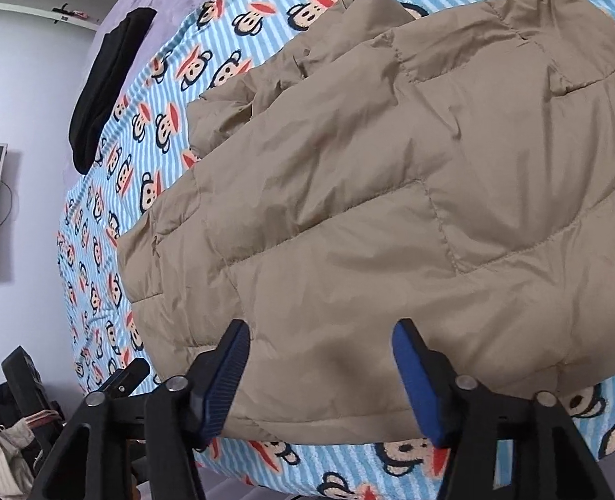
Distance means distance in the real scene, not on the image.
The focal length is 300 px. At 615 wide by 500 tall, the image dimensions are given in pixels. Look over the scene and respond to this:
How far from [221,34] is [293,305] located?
0.42m

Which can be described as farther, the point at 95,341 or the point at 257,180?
the point at 95,341

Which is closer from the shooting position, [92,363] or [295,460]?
[295,460]

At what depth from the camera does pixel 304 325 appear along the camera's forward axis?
0.17 meters

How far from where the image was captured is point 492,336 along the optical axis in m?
0.13

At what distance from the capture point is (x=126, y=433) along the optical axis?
0.215 ft

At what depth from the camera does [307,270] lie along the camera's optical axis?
0.17 m

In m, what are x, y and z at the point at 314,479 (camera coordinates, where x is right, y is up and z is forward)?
(0.004, -0.231, 0.230)

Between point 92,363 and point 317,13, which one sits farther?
point 92,363

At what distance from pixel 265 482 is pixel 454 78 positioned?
0.43 meters

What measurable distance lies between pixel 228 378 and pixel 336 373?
3.37 inches

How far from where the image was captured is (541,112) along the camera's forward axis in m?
0.11

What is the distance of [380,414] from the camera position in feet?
0.52

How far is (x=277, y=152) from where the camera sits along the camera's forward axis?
179mm

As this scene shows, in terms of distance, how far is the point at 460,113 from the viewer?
0.14 m

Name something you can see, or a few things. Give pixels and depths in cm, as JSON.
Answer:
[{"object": "black folded garment", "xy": [103, 83], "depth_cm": 52.2}]

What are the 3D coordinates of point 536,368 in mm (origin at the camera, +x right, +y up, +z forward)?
(117, -61, 108)

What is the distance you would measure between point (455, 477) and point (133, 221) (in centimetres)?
52.2
